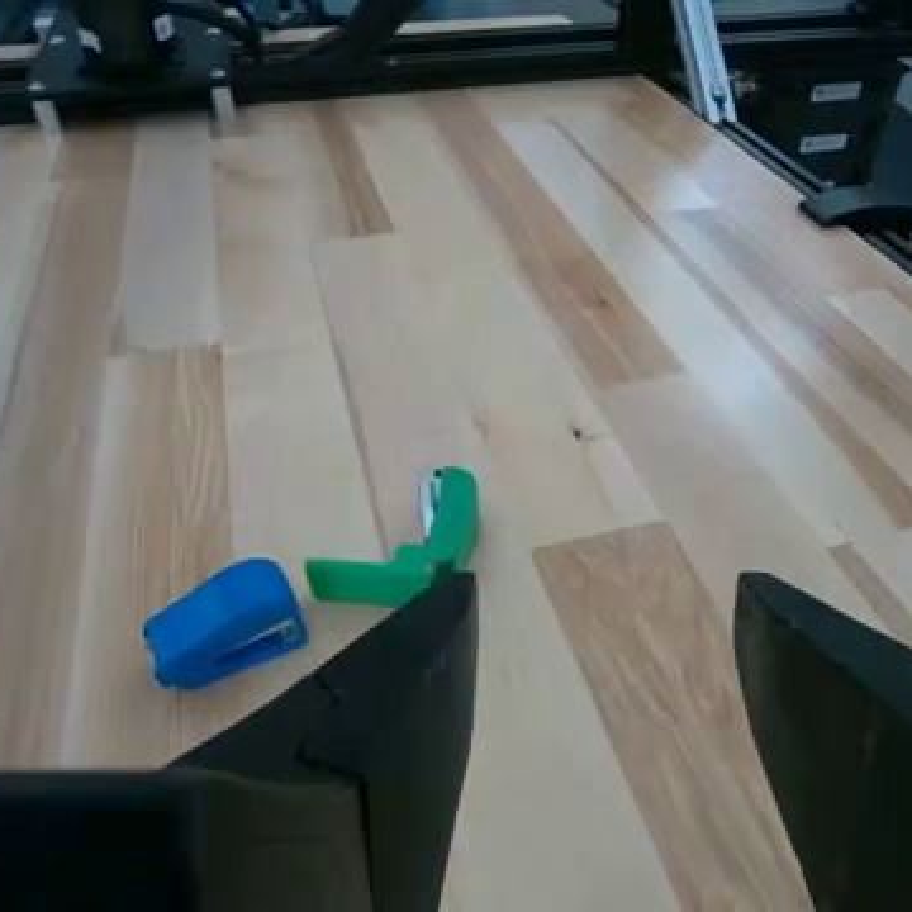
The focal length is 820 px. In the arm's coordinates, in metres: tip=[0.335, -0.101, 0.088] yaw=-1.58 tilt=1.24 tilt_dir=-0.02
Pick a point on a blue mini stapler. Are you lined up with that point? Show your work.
Blue mini stapler: at (231, 624)
Spot straight below the gripper: below the image
Offset right in the image: about -0.087 m
Offset up in the image: about 0.064 m
Image right, in the arm's axes = (cos(yaw), sin(yaw)) = (cos(-1.58), sin(-1.58)) = (-0.009, -1.000)
Image up, in the arm's axes = (-sin(yaw), cos(yaw)) = (1.000, -0.009)
Move = offset right * image right + offset up * image up = -0.087 * (-0.009, -1.000) + 0.064 * (1.000, -0.009) = (0.065, 0.086) m
New position = tip + move = (0.335, -0.101) + (0.065, 0.086) = (0.400, -0.015) m
Length of the move = sqrt(0.065^2 + 0.086^2) = 0.108 m
Lined up (within 0.02 m)? 0.108 >= 0.02, so no
